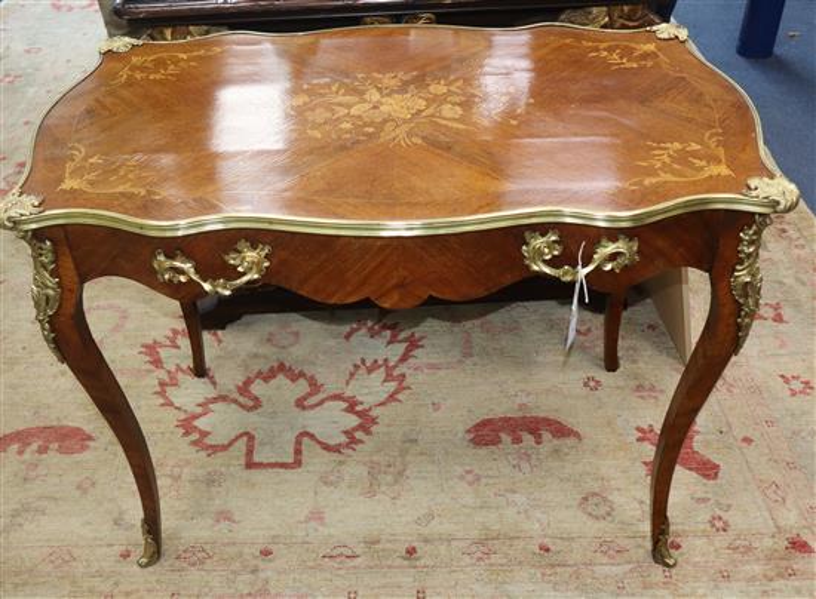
How far does the camera sit from the gilded scroll ornament near (748, 276)?
6.0 ft
How far does the camera sit from the brass sabot foot near (149, 547)?
7.3 ft
How far does the camera sit from the cabriole leg near (705, 365)?
6.4 ft
How far does the camera sit from the white price tag?
6.0 ft
